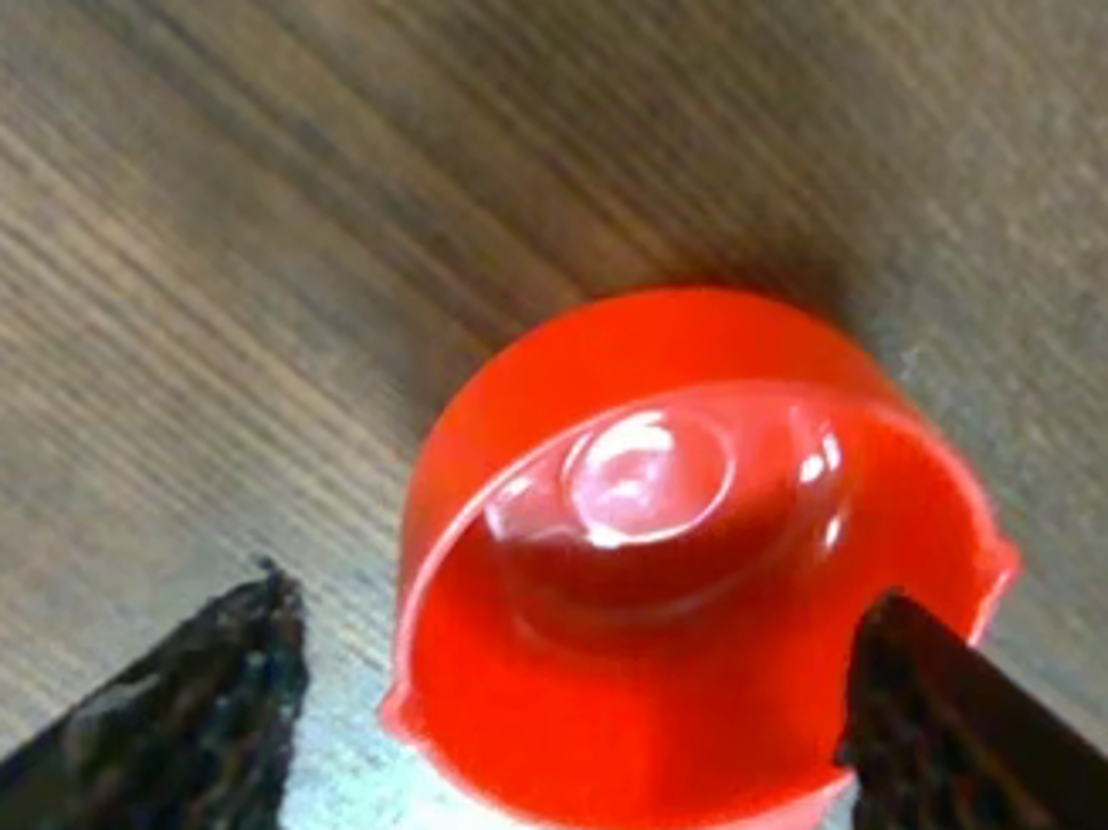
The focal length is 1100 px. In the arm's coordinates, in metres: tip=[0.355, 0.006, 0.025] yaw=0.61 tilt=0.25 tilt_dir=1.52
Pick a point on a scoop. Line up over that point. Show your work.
Scoop: pixel (686, 479)
Going straight down, the gripper lands at: (544, 489)
Offset right in the picture ≈ 0.016 m
Offset up in the picture ≈ 0.000 m
Picture right, in the arm's axes = (cos(yaw), sin(yaw)) = (cos(0.61), sin(0.61)) = (0.820, 0.573)
Picture up, in the arm's axes = (-sin(yaw), cos(yaw)) = (-0.573, 0.820)
Move = offset right * picture right + offset up * picture up = 0.016 * (0.820, 0.573) + 0.000 * (-0.573, 0.820) = (0.013, 0.009) m
Target = tip + move = (0.355, 0.006) + (0.013, 0.009) = (0.368, 0.015) m
Length of the move = sqrt(0.013^2 + 0.009^2) = 0.016 m
Already lined up (within 0.02 m)? 0.016 < 0.02, so yes
